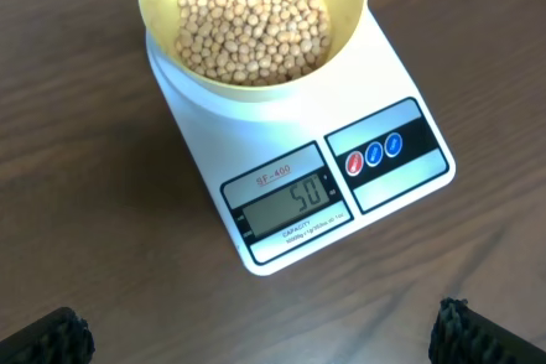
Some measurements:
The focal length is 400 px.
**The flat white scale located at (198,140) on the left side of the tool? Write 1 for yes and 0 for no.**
1

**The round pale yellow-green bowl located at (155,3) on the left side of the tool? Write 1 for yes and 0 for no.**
1

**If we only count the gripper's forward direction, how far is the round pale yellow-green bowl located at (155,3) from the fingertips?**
Estimated 16.5 centimetres.

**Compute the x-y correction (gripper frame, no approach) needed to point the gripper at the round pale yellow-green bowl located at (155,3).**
Move 5.8 centimetres left and 6.8 centimetres up.

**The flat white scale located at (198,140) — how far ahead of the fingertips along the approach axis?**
The flat white scale located at (198,140): 16.8 centimetres.

